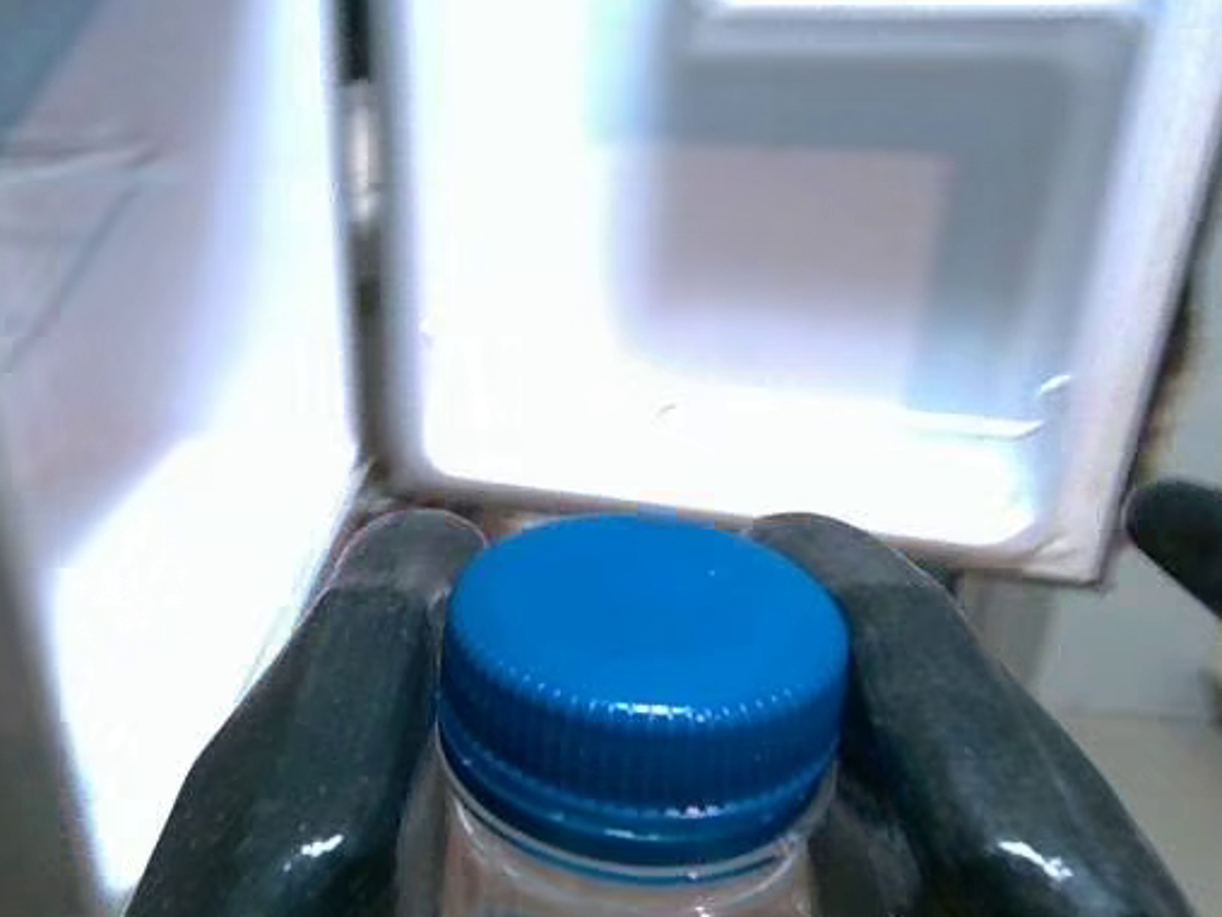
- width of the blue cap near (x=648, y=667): 2.7 cm
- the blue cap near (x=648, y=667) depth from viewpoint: 6.5 cm
